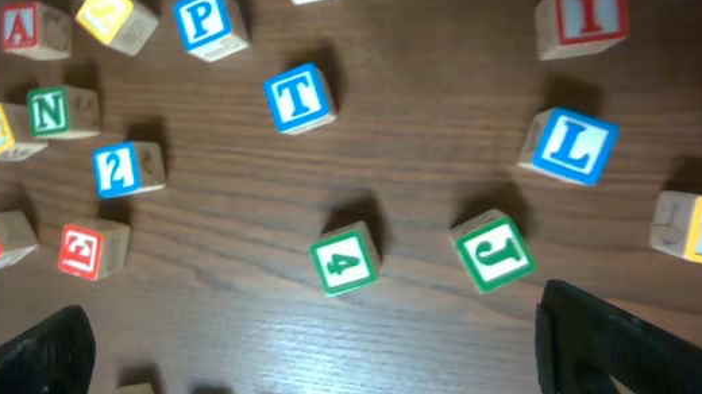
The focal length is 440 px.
The cube at (569, 145) sits 0.176 m from the gripper's fingertips.
The left/right gap between the gripper fingers and the blue-edged block at (296, 91) measures 0.004 m left.
In the pointing direction, the distance still to close between the jaws and the blue-edged block at (296, 91) is 0.163 m.
